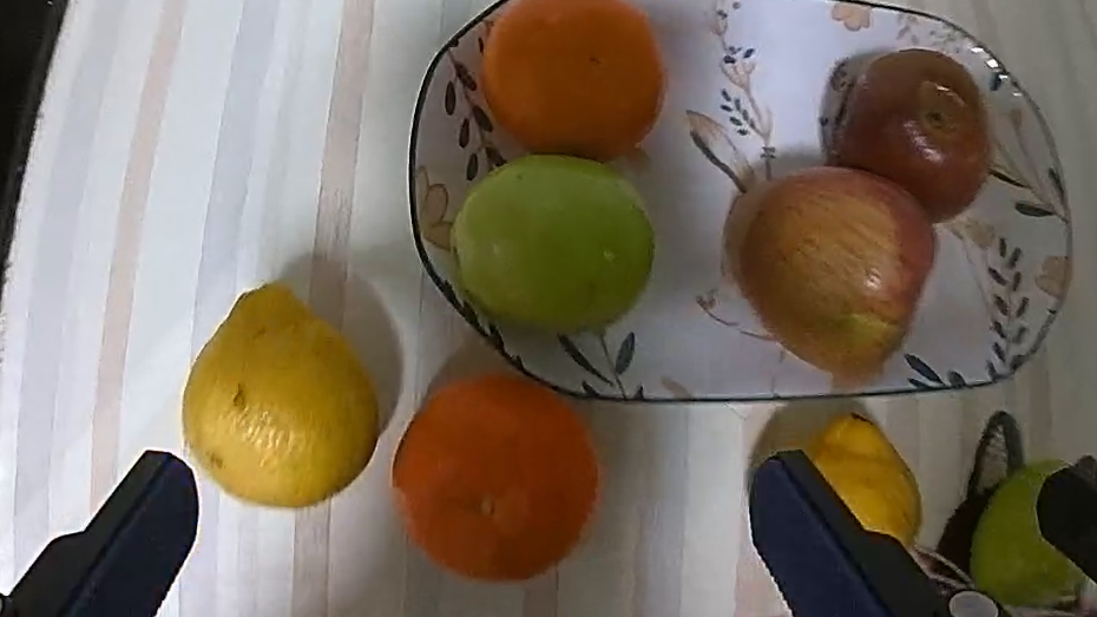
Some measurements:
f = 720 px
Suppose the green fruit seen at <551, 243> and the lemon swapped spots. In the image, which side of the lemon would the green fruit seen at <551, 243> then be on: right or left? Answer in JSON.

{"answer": "left"}

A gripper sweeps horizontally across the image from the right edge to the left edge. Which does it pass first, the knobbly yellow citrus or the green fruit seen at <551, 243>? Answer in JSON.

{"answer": "the knobbly yellow citrus"}

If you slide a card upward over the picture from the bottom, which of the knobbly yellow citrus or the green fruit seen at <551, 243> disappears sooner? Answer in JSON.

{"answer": "the knobbly yellow citrus"}

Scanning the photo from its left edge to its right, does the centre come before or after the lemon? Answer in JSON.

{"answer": "after"}

